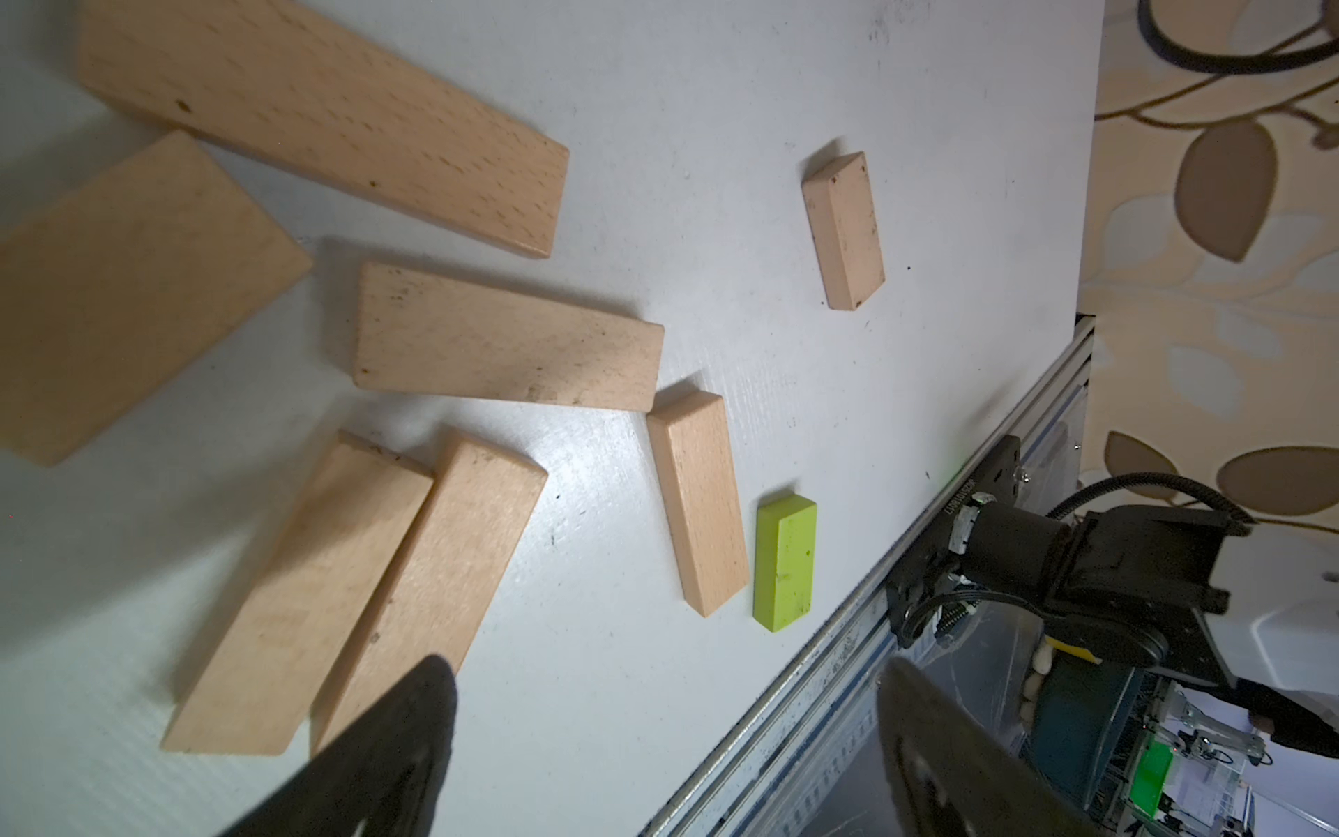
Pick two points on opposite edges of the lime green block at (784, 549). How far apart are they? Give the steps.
Physical size ≈ 6.5 cm
Edges: (781, 629), (787, 493)
Size in the image = √((787 − 781)² + (629 − 493)²) = 136 px
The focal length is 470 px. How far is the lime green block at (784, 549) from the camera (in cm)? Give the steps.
Depth = focal length × physical size / size in the image = 470 × 6.5 / 136 = 22.5 cm
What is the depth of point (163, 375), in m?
0.09
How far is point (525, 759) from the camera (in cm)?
17.8
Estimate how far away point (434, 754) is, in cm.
8.7
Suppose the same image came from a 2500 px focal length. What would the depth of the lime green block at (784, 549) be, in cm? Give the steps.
Depth = focal length × physical size / size in the image = 2500 × 6.5 / 136 = 119.5 cm
